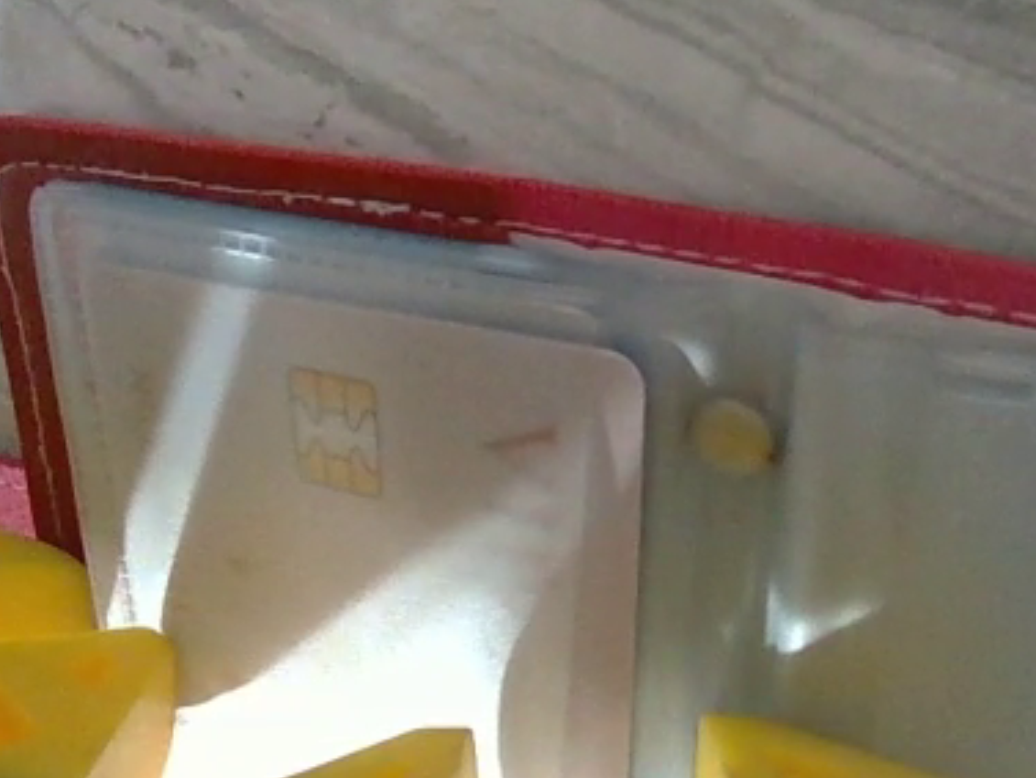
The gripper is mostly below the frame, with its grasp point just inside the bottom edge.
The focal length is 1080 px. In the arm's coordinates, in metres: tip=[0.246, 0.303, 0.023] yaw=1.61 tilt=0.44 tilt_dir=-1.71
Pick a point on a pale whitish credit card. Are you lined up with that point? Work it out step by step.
Pale whitish credit card: pixel (375, 509)
Spot straight below the gripper: (596, 762)
Gap right in the image ≈ -0.020 m
Gap up in the image ≈ 0.022 m
Image right, in the arm's axes = (cos(yaw), sin(yaw)) = (cos(1.61), sin(1.61)) = (-0.039, 0.999)
Image up, in the arm's axes = (-sin(yaw), cos(yaw)) = (-0.999, -0.039)
Move = gap right × image right + gap up × image up = -0.020 × (-0.039, 0.999) + 0.022 × (-0.999, -0.039) = (-0.021, -0.021) m
Target = tip + move = (0.246, 0.303) + (-0.021, -0.021) = (0.225, 0.282) m
Distance to move = √((-0.021)² + (-0.021)²) = 0.030 m
Lined up (within 0.02 m)? 0.030 ≥ 0.02, so no
